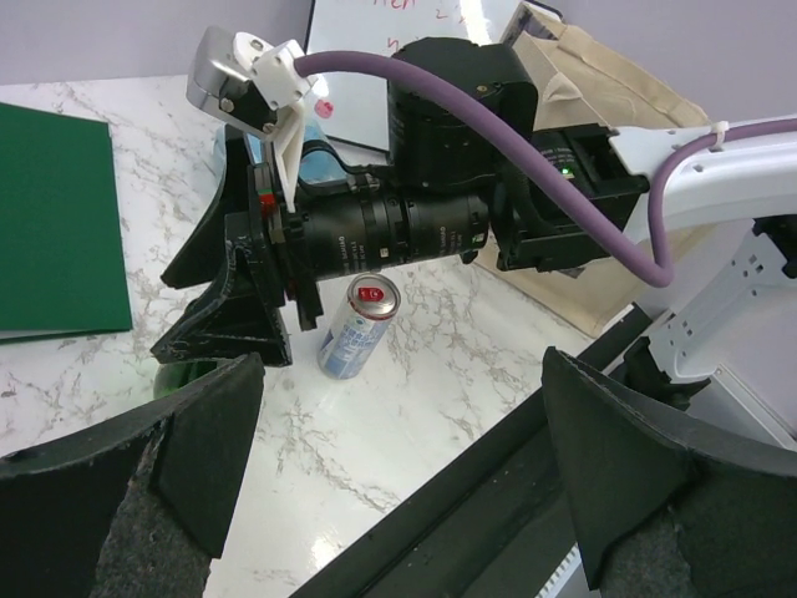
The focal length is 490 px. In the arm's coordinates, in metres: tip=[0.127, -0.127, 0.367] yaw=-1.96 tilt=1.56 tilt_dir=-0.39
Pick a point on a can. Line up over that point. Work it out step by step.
Can: at (371, 299)
Spot straight below the gripper: (254, 571)
Offset right in the image ≈ 0.052 m
Offset up in the image ≈ 0.210 m
Image right, in the arm's axes = (cos(yaw), sin(yaw)) = (cos(-1.96), sin(-1.96)) = (-0.379, -0.925)
Image up, in the arm's axes = (-sin(yaw), cos(yaw)) = (0.925, -0.379)
Move = offset right × image right + offset up × image up = 0.052 × (-0.379, -0.925) + 0.210 × (0.925, -0.379) = (0.175, -0.128) m
Target = tip + move = (0.127, -0.127) + (0.175, -0.128) = (0.302, -0.255) m
Length of the move = √(0.175² + (-0.128)²) = 0.217 m
Lined up before the move (within 0.02 m)? 0.217 ≥ 0.02, so no
